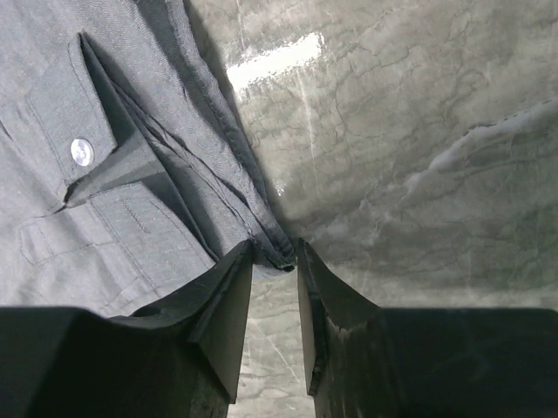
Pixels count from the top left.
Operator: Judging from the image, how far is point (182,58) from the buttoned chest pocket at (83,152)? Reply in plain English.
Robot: The distance separating point (182,58) and the buttoned chest pocket at (83,152) is roughly 6 centimeters.
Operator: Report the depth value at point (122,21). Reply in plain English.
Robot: Seen from the camera, point (122,21) lies at a depth of 12 centimeters.
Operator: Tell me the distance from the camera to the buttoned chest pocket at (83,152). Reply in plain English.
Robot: The buttoned chest pocket at (83,152) sits 15 centimeters from the camera.
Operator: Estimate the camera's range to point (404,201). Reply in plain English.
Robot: Point (404,201) is at a depth of 13 centimeters.
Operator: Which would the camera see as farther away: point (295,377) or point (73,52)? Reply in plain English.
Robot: Measured from the camera, the farther of point (295,377) and point (73,52) is point (295,377).
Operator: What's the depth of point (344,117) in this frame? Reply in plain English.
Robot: From the lens, point (344,117) is about 12 centimeters away.
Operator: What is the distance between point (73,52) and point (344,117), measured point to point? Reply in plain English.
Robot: The distance separating point (73,52) and point (344,117) is roughly 11 centimeters.
